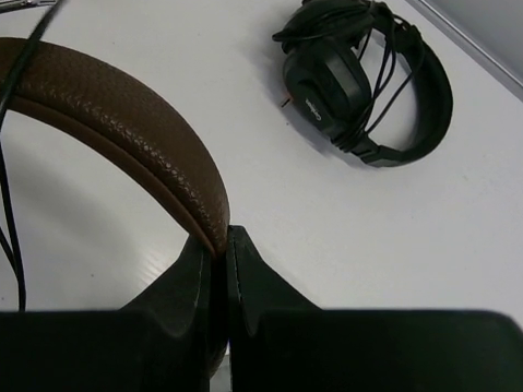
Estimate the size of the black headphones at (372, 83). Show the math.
Physical size ≈ 19.0 cm
Endpoints: (296, 11), (437, 145)
Apparent size = √((437 - 296)² + (145 - 11)²) = 195 px
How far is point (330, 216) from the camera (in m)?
0.414
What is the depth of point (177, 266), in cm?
10.2
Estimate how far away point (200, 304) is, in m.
0.081
